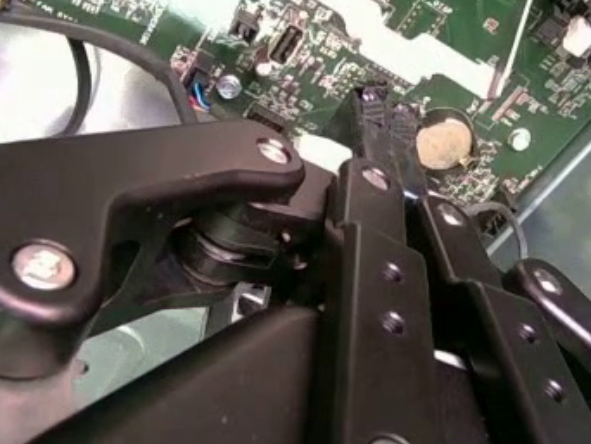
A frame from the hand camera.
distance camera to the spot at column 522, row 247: 0.23 m
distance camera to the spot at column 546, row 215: 0.24 m
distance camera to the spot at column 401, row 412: 0.07 m
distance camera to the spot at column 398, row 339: 0.08 m
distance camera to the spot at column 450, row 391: 0.09 m
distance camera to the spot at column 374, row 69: 0.21 m
